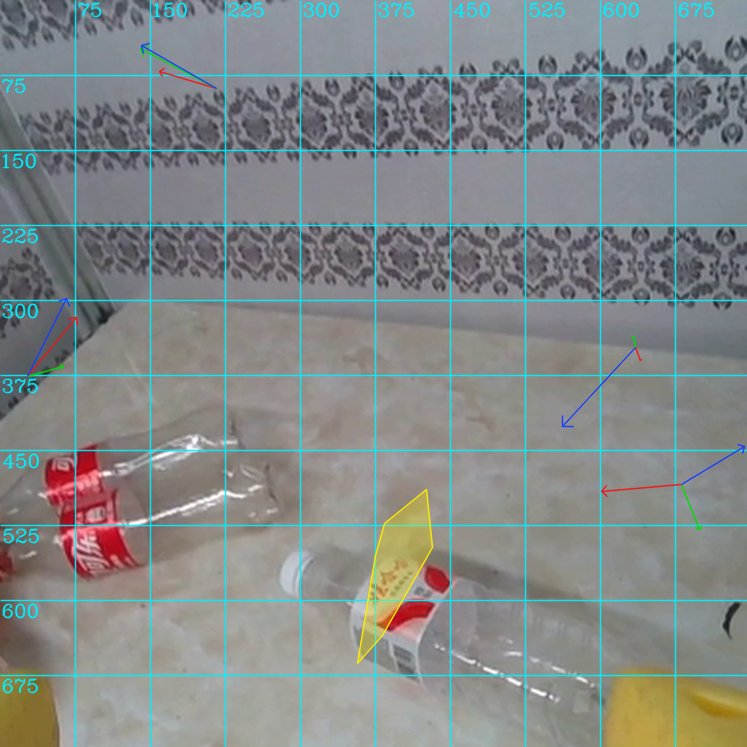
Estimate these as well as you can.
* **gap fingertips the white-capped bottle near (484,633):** 0.364 metres.
